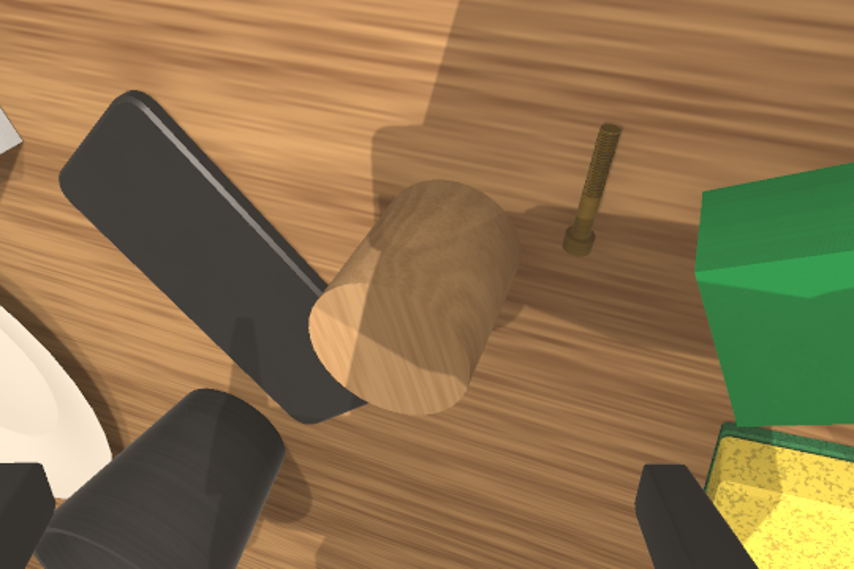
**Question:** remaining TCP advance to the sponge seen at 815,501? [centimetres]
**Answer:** roughly 6.6 centimetres

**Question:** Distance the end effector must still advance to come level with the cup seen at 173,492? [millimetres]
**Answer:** roughly 130 millimetres

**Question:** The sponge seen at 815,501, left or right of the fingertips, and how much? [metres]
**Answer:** 0.137 metres right

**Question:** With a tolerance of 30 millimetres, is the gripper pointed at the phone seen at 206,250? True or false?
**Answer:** false

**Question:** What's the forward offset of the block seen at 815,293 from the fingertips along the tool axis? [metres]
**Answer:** roughly 0.051 metres

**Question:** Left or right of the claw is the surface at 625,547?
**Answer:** right

